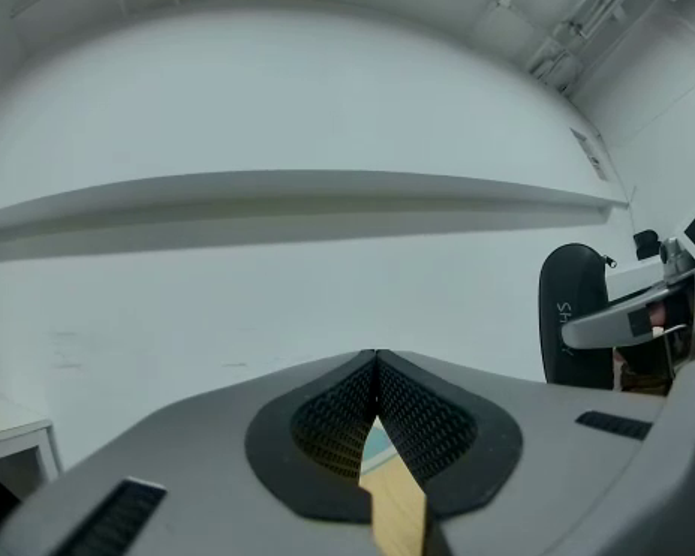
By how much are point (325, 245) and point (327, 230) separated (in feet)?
0.17

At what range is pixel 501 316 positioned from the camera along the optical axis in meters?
0.77

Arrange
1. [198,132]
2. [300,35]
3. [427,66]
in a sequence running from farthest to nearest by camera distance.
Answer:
[427,66] > [300,35] > [198,132]

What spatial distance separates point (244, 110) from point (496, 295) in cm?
112.3

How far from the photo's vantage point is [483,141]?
769 mm

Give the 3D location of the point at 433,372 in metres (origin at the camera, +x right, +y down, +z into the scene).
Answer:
(0.035, 0.040, 0.089)

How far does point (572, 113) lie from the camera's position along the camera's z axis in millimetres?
1431

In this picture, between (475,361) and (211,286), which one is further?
(475,361)

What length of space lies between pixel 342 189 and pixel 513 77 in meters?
2.05

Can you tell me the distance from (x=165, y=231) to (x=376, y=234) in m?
0.69

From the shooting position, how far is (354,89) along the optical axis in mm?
673

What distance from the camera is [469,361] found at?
71.1 centimetres

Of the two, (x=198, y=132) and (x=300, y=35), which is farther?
(x=300, y=35)

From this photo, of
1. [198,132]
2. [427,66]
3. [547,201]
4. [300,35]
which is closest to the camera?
[198,132]

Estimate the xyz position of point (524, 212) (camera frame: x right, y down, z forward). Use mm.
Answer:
(920, -314, 926)

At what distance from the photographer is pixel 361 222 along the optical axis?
0.73m

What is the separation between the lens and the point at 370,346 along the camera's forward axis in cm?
67.0

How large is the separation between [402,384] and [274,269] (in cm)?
61.9

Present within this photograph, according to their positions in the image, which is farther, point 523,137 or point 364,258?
point 523,137

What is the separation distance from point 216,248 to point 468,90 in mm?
1418

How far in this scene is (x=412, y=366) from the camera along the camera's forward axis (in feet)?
0.32

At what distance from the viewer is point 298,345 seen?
0.64 meters

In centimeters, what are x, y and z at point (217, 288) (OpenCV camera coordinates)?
(-37.3, 3.9, 62.5)
